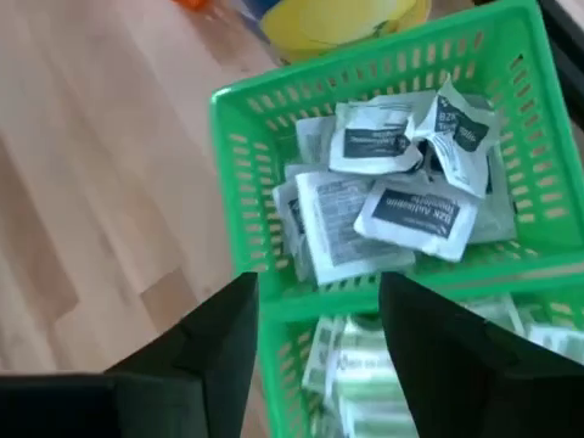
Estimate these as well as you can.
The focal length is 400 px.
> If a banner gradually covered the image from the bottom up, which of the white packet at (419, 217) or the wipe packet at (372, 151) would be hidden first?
The white packet
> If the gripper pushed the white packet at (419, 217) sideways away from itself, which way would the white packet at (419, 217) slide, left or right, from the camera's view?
Right
